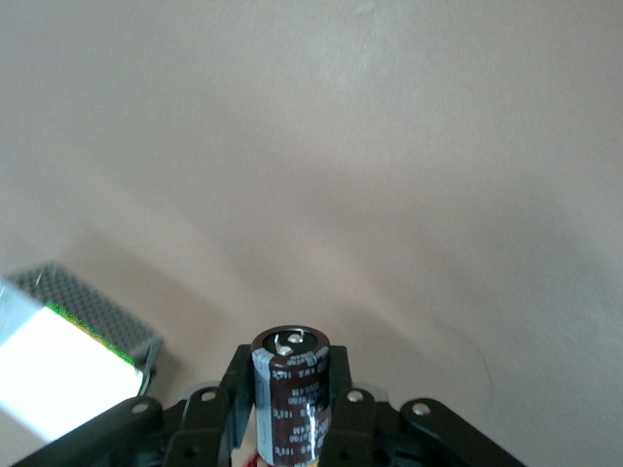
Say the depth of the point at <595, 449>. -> 210 mm
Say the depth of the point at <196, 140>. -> 232 mm
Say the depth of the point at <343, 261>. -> 224 mm
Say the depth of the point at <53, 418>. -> 262 mm
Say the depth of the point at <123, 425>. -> 101 mm
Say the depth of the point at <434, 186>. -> 203 mm
